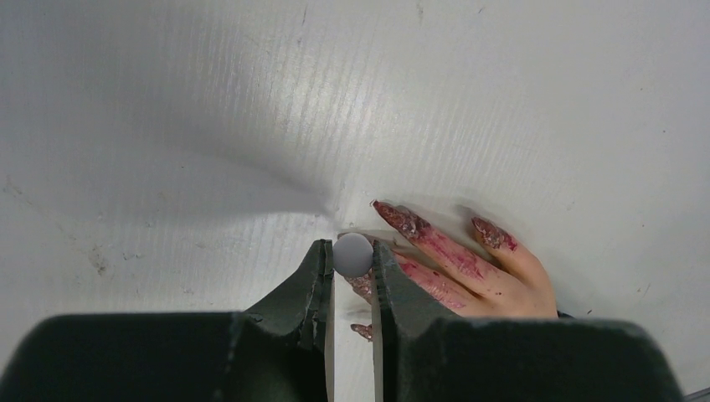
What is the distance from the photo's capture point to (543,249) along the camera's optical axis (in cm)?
25.8

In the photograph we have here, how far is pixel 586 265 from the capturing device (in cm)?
29.0

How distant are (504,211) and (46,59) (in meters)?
0.223

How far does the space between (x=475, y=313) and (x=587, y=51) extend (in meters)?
0.156

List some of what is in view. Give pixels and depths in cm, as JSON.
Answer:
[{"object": "white table", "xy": [210, 126], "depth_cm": 13.8}, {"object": "round white brush cap", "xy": [352, 258], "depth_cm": 12.8}]

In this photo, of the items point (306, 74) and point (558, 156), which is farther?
point (558, 156)

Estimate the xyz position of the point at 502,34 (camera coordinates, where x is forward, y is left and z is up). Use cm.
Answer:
(17.0, -6.7, 8.0)

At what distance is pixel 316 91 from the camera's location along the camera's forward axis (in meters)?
0.148

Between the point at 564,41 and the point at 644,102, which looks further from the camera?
the point at 644,102

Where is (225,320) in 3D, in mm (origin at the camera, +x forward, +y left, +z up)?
(34, 13, -11)

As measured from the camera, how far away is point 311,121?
0.152m

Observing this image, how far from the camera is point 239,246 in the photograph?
16.4 cm

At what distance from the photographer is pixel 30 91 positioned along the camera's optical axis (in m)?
0.113

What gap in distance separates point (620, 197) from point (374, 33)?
0.233 meters

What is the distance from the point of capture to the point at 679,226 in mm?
324

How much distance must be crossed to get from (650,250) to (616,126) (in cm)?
16.0

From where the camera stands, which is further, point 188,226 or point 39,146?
point 188,226

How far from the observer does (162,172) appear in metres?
0.138
